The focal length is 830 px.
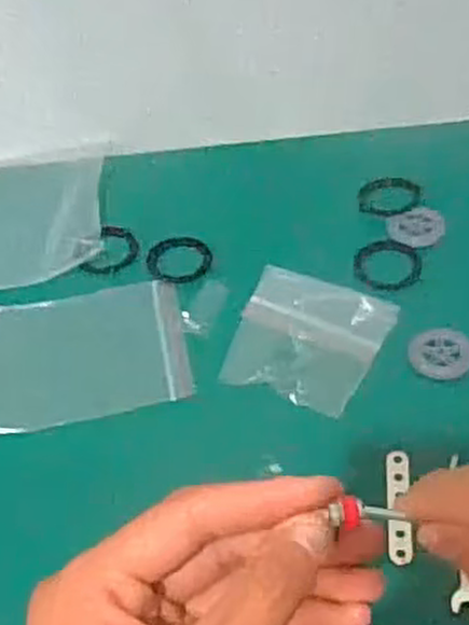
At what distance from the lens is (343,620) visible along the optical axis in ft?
0.800

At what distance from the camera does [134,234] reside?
1.665 feet

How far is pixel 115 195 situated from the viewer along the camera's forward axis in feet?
1.723

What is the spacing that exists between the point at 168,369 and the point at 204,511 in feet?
0.657

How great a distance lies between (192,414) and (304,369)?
6.1cm

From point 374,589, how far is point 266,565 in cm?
4.2

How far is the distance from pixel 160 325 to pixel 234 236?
82 millimetres

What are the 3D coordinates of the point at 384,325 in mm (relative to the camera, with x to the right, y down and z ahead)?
(79, 8, 438)

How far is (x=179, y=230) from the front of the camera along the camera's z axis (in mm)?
512

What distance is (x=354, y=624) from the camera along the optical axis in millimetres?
242

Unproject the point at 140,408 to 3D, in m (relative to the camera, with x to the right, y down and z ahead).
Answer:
(-0.048, 0.050, 0.423)

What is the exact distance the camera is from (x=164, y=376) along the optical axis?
0.433m

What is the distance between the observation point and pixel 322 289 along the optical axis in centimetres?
45.4

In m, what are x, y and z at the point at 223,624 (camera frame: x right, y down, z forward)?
(-0.003, 0.085, 0.218)

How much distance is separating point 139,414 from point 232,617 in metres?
0.211

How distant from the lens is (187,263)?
49.5cm

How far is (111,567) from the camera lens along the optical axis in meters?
0.235

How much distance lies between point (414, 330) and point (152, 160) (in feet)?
0.702
